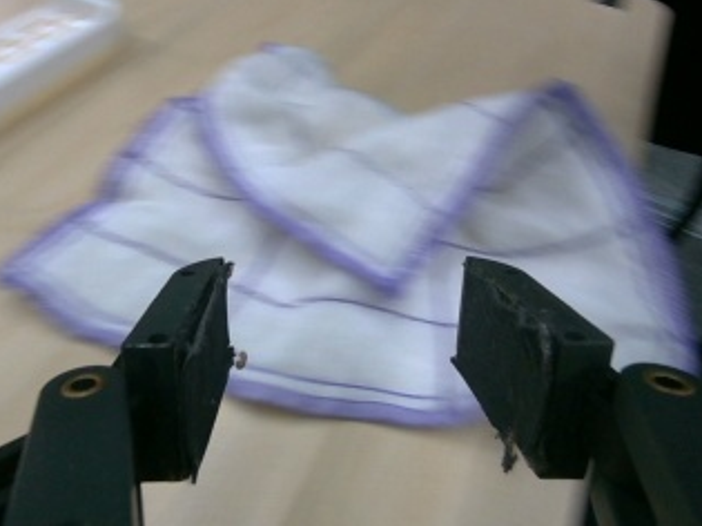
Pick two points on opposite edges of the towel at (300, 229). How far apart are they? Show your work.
Actual size ≈ 26.4 cm
Edge pixels: (93, 202), (678, 280)
Size in the image = √((678 − 93)² + (280 − 202)²) = 590 px
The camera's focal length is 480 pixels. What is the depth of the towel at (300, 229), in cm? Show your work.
Distance = focal length × actual size ÷ size in the image = 480 × 26.4 ÷ 590 = 21.5 cm
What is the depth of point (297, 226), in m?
0.209
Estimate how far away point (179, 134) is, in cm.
26.3
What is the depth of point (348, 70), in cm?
31.1
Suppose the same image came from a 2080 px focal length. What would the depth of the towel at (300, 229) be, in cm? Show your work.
Distance = focal length × actual size ÷ size in the image = 2080 × 26.4 ÷ 590 = 93.1 cm
